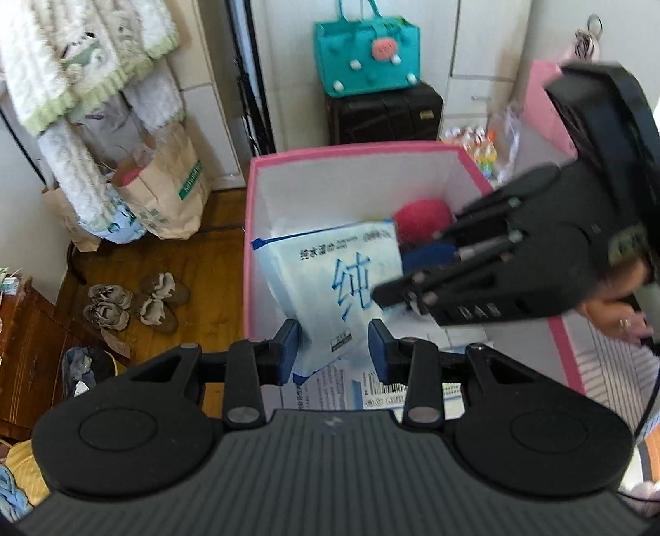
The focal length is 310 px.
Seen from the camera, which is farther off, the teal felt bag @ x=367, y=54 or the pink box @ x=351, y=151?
Comparing the teal felt bag @ x=367, y=54 with the pink box @ x=351, y=151, the object at greater depth is the teal felt bag.
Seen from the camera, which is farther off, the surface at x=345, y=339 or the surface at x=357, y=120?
Comparing the surface at x=345, y=339 with the surface at x=357, y=120, the object at greater depth is the surface at x=357, y=120.
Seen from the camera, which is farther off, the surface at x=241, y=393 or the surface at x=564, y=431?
Comparing the surface at x=241, y=393 with the surface at x=564, y=431, the object at greater depth is the surface at x=241, y=393.
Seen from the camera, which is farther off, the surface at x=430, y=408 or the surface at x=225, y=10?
Comparing the surface at x=430, y=408 with the surface at x=225, y=10, the object at greater depth is the surface at x=225, y=10.
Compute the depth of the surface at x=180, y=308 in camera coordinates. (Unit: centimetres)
The distance from the camera to the surface at x=180, y=308 is 101.5 centimetres.
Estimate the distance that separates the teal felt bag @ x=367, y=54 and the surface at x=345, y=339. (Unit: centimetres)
The distance from the teal felt bag @ x=367, y=54 to the surface at x=345, y=339 is 79.2 centimetres.
